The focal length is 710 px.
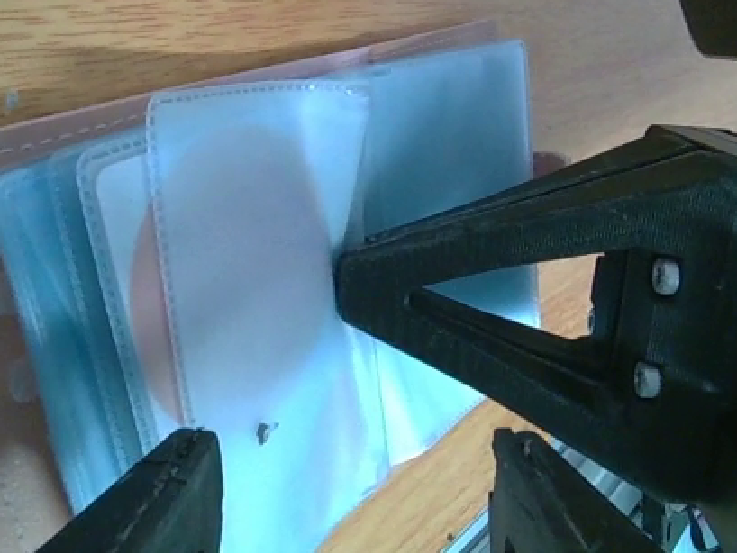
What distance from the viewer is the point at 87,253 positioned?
0.337 ft

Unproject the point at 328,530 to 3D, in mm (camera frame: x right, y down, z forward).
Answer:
(-9, 55, 158)

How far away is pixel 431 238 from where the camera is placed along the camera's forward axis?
14.1 centimetres

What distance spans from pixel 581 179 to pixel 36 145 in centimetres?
9.9

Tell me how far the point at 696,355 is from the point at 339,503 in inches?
3.17

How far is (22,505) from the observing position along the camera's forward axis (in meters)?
0.110

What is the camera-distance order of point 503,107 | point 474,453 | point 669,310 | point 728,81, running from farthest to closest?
point 728,81 → point 474,453 → point 503,107 → point 669,310

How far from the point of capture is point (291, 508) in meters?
0.145

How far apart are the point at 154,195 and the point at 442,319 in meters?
0.067

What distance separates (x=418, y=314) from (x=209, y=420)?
0.155 ft

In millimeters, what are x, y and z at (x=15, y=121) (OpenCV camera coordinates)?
(-51, -23, 99)

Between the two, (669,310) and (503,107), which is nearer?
(669,310)

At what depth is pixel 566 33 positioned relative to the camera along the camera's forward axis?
235mm

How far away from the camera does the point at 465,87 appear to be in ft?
0.569

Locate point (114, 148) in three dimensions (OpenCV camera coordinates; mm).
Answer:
(-38, -19, 104)

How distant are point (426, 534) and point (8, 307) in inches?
5.61

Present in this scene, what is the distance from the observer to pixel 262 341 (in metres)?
0.132

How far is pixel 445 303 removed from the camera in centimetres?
15.5

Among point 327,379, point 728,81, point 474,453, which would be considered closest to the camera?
point 327,379

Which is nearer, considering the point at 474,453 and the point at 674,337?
the point at 674,337

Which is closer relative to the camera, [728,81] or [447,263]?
[447,263]

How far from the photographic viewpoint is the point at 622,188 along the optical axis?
12.8 cm

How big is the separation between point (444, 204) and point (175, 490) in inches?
4.53
